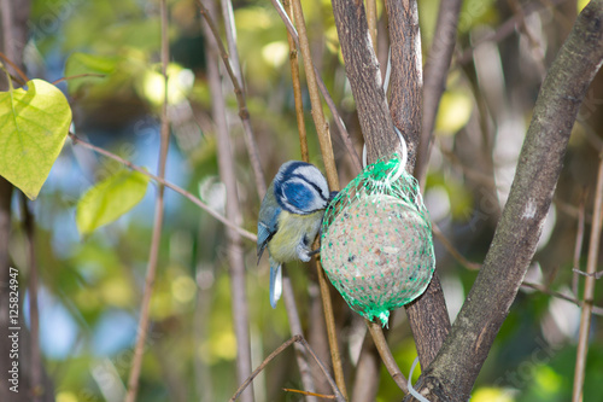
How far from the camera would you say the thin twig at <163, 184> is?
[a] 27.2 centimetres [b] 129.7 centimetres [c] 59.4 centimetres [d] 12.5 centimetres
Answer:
c
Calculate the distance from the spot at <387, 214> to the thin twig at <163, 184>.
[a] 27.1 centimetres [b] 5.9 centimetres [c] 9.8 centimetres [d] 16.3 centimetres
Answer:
d
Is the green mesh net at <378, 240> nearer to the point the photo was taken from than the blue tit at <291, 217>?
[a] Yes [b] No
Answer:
a
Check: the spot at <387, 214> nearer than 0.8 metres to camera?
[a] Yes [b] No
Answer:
a
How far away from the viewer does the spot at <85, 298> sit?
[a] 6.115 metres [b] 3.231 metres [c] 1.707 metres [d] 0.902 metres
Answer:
d
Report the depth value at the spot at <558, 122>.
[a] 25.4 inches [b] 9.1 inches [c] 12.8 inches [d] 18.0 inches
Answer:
d
